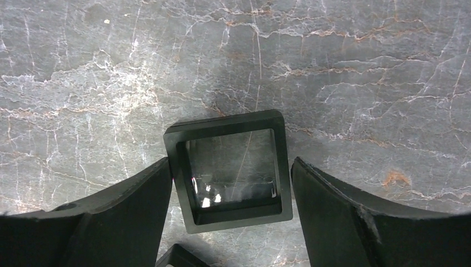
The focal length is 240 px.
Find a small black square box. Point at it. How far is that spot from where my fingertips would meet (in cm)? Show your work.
Where the fingertips would meet: pixel (231, 161), depth ≈ 15.0 cm
Small black square box: pixel (228, 155), depth ≈ 16.1 cm
Forward = object depth - fingertip depth = 16.1 - 15.0 = 1.1 cm
Right of the fingertips ≈ -0.3 cm
Down from the fingertips ≈ -0.3 cm
Distance = √(forward² + right² + down²) = √(1.1² + (-0.3)² + (-0.3)²) = 1.2 cm
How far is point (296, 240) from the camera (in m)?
0.181
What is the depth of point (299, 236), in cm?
18.0
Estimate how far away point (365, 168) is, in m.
0.163
